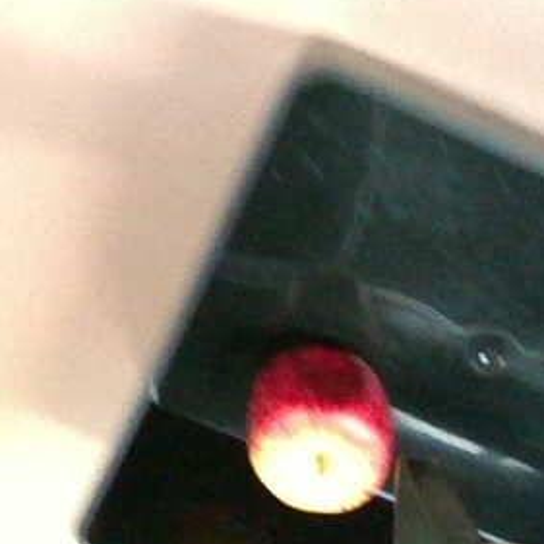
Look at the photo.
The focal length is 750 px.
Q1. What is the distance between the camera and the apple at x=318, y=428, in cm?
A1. 33.7

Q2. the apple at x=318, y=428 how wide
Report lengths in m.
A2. 0.068

